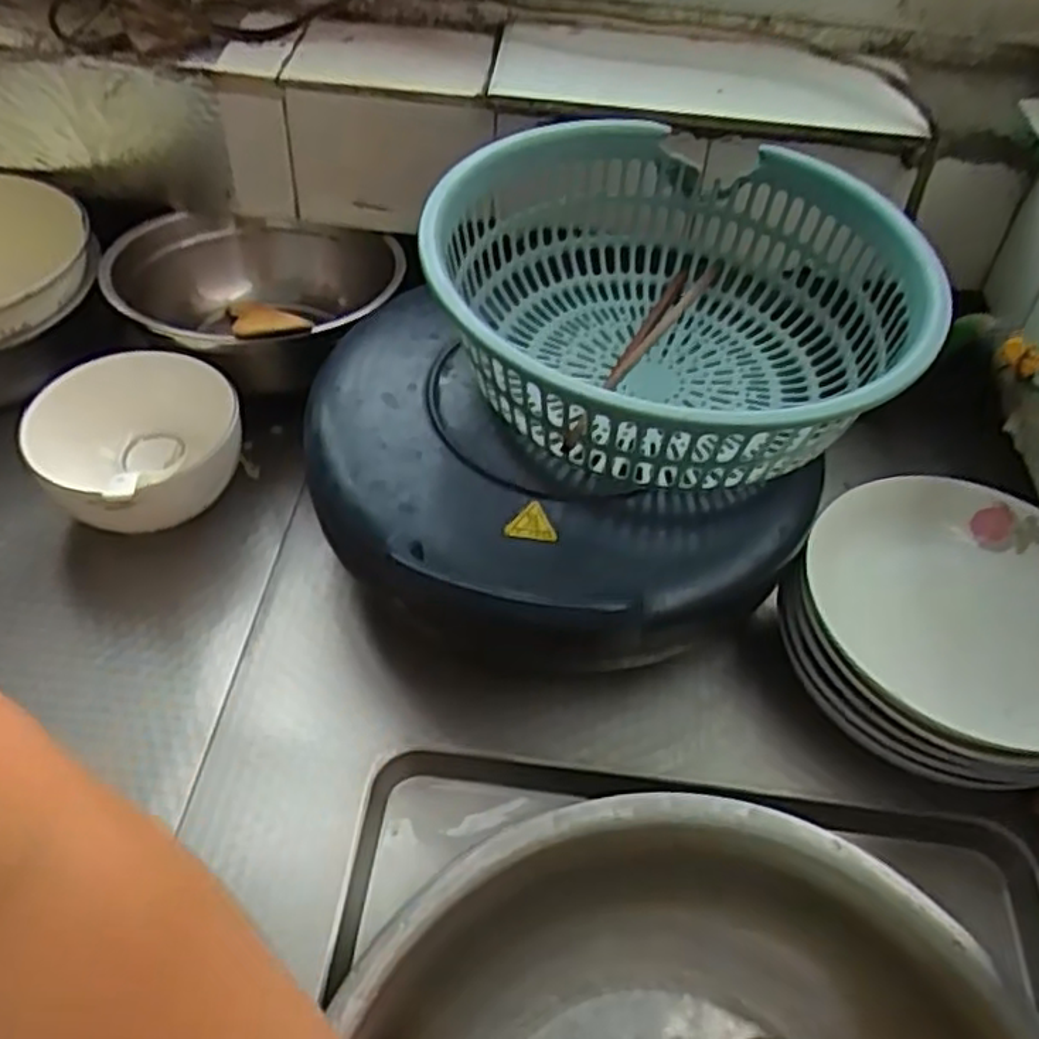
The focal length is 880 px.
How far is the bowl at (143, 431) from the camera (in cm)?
58.3
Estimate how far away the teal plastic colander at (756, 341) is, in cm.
52.4
